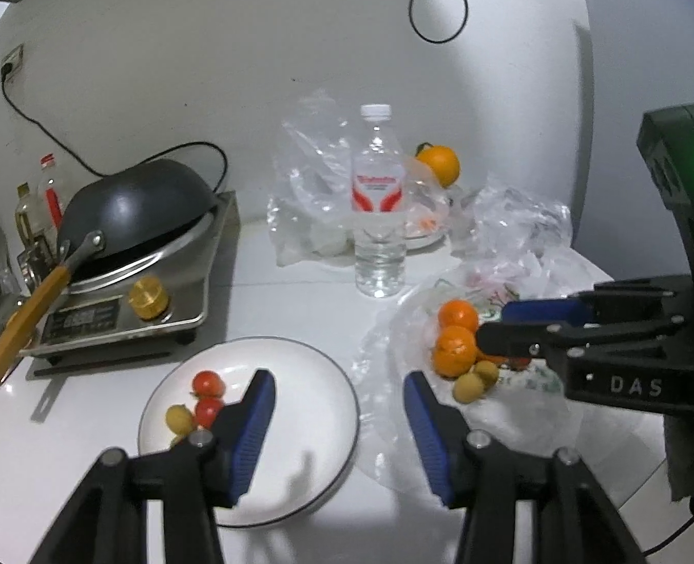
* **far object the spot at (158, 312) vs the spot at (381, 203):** The spot at (381, 203)
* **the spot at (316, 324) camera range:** 351 mm
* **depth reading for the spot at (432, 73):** 575 mm
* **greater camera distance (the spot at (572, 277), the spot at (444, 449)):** The spot at (572, 277)
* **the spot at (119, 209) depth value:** 337 mm
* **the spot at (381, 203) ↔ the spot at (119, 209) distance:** 343 mm
